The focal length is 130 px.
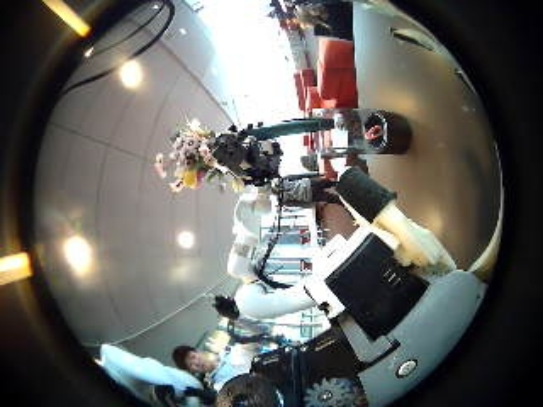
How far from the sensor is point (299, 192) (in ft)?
5.81

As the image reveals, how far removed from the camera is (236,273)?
0.45 metres

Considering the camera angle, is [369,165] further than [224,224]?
No

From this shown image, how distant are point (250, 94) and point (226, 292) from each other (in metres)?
6.17

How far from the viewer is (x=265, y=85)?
11.430 feet

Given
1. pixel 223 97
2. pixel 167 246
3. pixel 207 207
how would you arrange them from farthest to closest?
pixel 223 97, pixel 207 207, pixel 167 246

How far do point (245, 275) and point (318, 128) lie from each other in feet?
1.79

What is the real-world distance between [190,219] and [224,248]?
1.24m

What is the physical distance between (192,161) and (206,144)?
0.207 feet

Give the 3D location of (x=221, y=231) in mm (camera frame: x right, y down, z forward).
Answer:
(-1086, 733, 2903)

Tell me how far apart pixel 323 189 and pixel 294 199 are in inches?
17.30

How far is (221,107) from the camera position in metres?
3.39

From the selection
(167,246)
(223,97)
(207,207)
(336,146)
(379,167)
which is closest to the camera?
(336,146)

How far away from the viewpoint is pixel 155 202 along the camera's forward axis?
142.4 cm

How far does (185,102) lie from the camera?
6.341ft

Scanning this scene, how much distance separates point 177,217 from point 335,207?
369.9 cm

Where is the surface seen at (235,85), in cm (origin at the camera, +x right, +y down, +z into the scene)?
(-117.1, -417.8, 356.8)

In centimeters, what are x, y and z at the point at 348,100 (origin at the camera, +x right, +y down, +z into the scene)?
(108.0, -132.4, 123.0)

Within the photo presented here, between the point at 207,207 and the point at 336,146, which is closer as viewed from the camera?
the point at 336,146

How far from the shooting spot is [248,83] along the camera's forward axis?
3.51 metres

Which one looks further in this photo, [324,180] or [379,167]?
[324,180]

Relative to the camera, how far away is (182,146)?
1.053ft

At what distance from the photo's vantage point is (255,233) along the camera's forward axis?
1.744 ft
